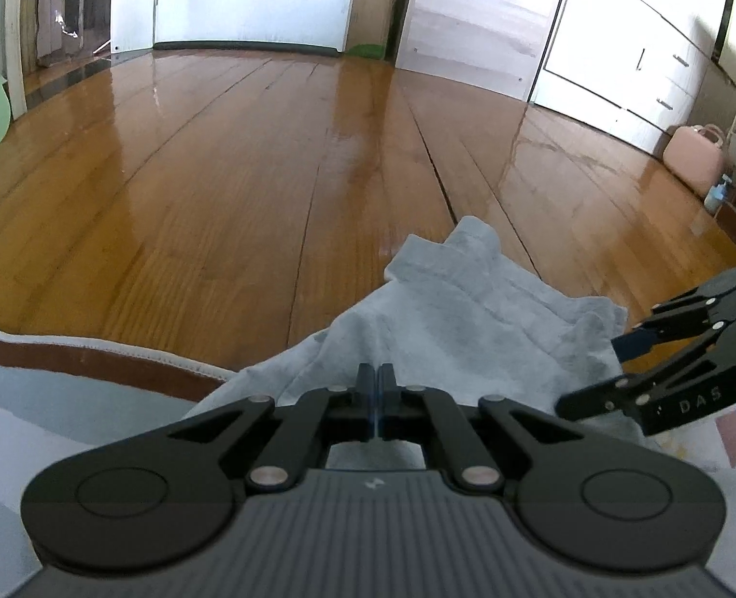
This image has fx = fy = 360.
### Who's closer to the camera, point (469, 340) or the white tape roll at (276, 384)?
Not in the image

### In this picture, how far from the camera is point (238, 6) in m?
0.805 meters

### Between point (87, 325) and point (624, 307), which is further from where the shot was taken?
Point (624, 307)

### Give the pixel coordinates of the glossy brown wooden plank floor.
(272, 158)

